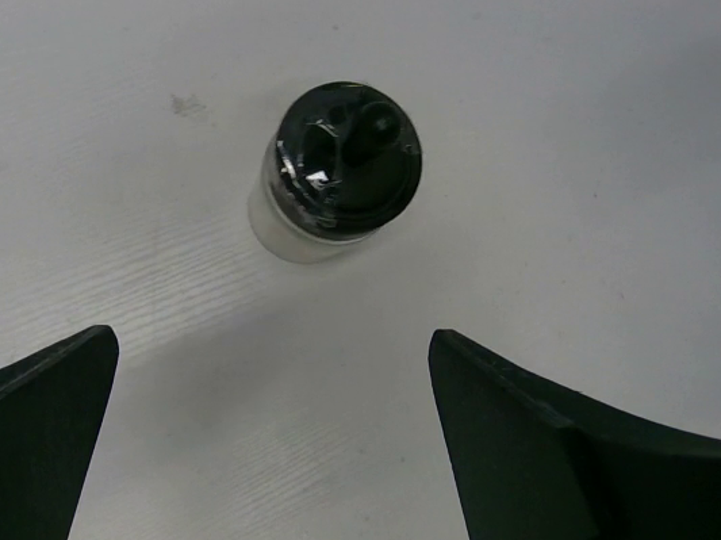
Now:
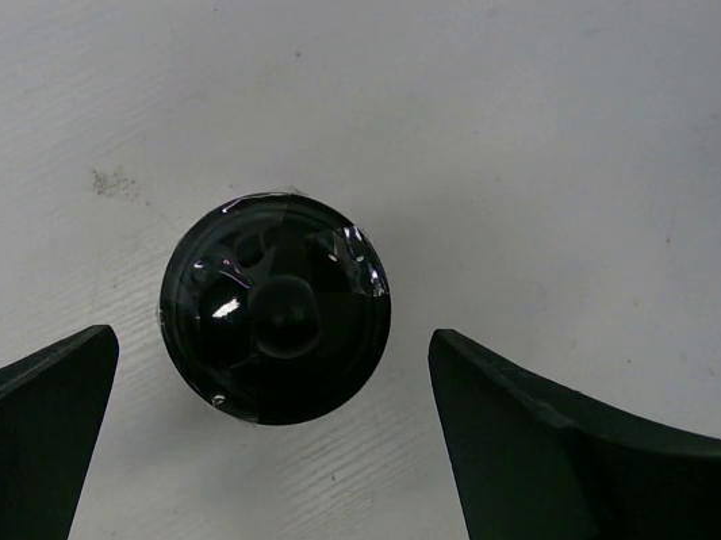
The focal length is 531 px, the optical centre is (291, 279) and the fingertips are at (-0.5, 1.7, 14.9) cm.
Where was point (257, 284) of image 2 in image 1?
[342, 128]
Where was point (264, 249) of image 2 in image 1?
[346, 110]
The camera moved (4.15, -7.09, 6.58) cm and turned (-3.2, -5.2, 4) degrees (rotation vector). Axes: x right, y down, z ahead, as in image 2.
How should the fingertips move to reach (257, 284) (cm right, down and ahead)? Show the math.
Same point in image 1: (342, 128)
Lens distortion: small
Corrected for the turn = (342, 128) rotated by (3.2, 5.2, -4) degrees = (380, 88)
Disparity in y = 88 - 284 = -196 px
Pixels from centre = 88 - 279 = -191 px
Depth = (focal length × move down - pixels from centre × move ahead) / disparity = (531 × (-7.09) - (-191) × 6.58) / (-196) = (-3764.79 - (-1256.78)) / (-196) = -2508.01 / (-196) = 12.8 cm
Right of the camera = (x - centre x) × depth / focal length = (257 - 291) × 12.8 / 531 = -0.8 cm
Down from the camera = (y - centre y) × depth / focal length = (284 - 279) × 12.8 / 531 = 0.1 cm
Offset = (right, down, depth) - fingertips = (-0.8, 0.1, 12.8) - (-0.5, 1.7, 14.9) = (-0.3, -1.6, -2.1) cm
If I closed now, would that point be between the fingertips? no
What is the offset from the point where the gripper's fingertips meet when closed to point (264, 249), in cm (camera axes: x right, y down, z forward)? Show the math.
Same point in image 1: (346, 110)
Lens distortion: small
Corrected for the turn = (346, 110) rotated by (3.2, 5.2, -4) degrees = (383, 69)
Disparity in y = 69 - 249 = -180 px
Pixels from centre = 69 - 279 = -210 px
Depth = (focal length × move down - pixels from centre × move ahead) / disparity = (531 × (-7.09) - (-210) × 6.58) / (-180) = (-3764.79 - (-1381.8)) / (-180) = -2382.99 / (-180) = 13.2 cm
Right of the camera = (x - centre x) × depth / focal length = (264 - 291) × 13.2 / 531 = -0.7 cm
Down from the camera = (y - centre y) × depth / focal length = (249 - 279) × 13.2 / 531 = -0.7 cm
Offset = (right, down, depth) - fingertips = (-0.7, -0.7, 13.2) - (-0.5, 1.7, 14.9) = (-0.2, -2.4, -1.7) cm
If I closed now, would that point be between the fingertips? no
